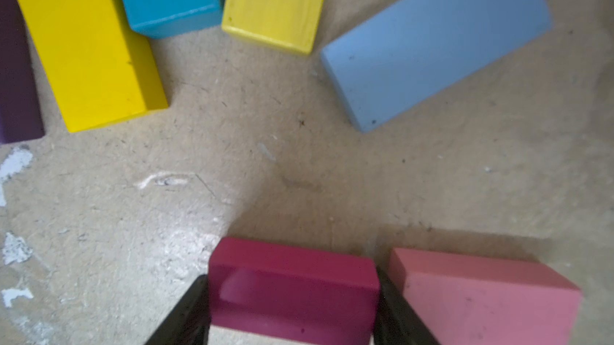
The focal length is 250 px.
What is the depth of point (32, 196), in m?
0.10
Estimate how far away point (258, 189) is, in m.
0.10
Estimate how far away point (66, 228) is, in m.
0.11
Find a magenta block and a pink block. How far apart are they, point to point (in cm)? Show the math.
Magenta block: pixel (292, 293), depth ≈ 8.6 cm
Pink block: pixel (483, 303), depth ≈ 8.7 cm
Gap across the image ≈ 6.8 cm
Depth gap = 8.7 - 8.6 = 0.1 cm
Straight-line distance = √(gap across the image² + depth gap²) = √(6.8² + 0.1²) = 6.8 cm
